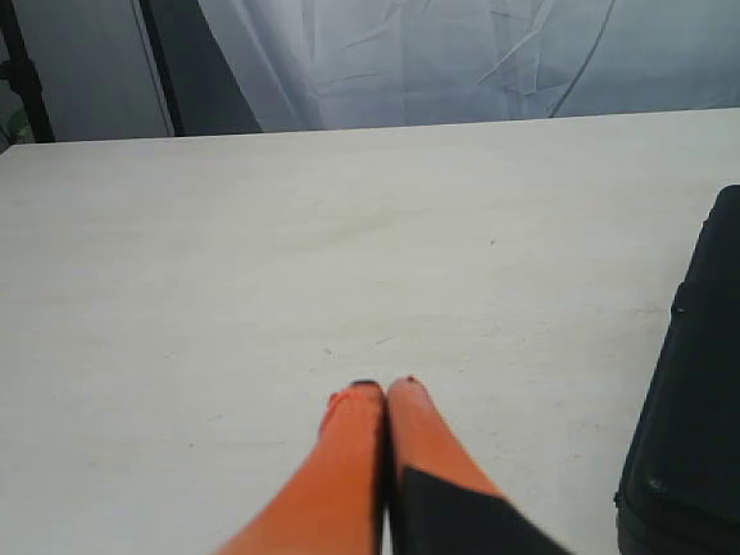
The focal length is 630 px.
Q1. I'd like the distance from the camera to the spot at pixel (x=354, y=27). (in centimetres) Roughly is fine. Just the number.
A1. 76

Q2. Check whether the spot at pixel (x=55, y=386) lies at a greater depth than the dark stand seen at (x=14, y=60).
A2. No.

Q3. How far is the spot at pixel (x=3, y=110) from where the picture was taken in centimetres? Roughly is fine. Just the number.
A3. 97

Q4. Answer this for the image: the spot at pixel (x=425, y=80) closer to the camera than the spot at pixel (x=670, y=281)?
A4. No.

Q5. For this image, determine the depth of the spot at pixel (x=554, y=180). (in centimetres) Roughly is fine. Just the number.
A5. 58

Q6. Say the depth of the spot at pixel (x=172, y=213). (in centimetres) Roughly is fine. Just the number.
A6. 57

